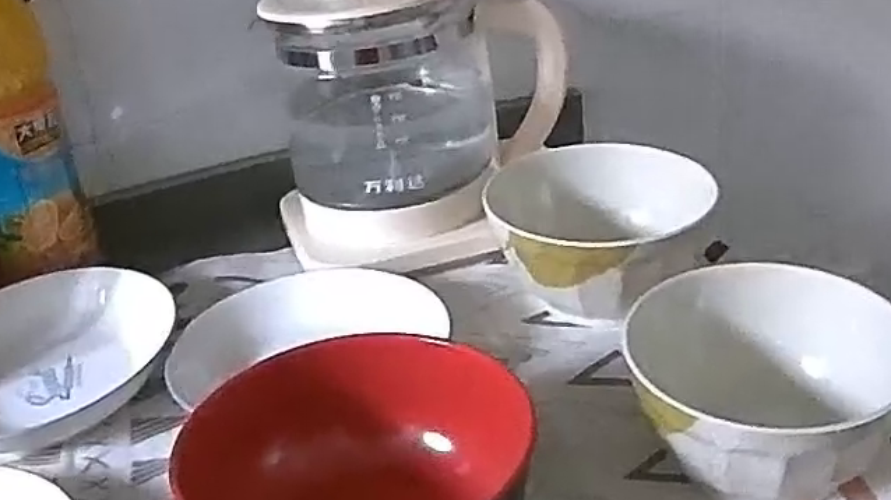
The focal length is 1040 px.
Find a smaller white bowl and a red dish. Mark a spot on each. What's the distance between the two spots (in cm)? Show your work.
Smaller white bowl: pixel (321, 306), depth ≈ 67.6 cm
Red dish: pixel (367, 450), depth ≈ 52.8 cm
Difference in the image plane ≈ 9.4 cm
Depth difference = 67.6 - 52.8 = 14.8 cm
Straight-line distance = √(difference in the image plane² + depth difference²) = √(9.4² + 14.8²) = 17.5 cm
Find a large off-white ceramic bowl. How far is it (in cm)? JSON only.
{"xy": [779, 381], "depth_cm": 55.9}
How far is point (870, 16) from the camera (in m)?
0.925
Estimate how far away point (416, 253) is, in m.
0.712
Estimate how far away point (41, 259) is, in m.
0.738
